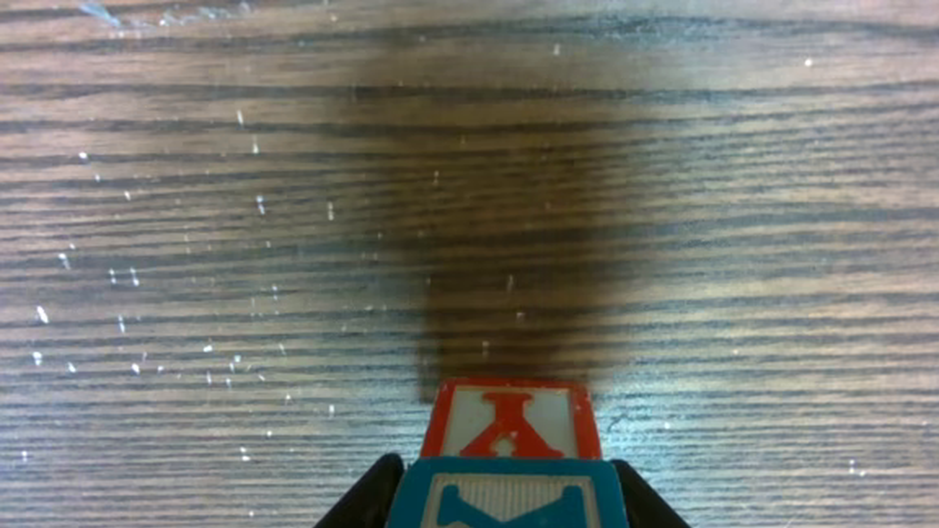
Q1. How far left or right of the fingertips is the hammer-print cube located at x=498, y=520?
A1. 0.002 meters to the left

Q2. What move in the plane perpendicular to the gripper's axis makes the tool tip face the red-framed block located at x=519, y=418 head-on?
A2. 0.001 meters to the right, then 0.011 meters up

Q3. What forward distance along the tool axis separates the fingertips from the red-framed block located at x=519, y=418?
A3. 0.005 meters

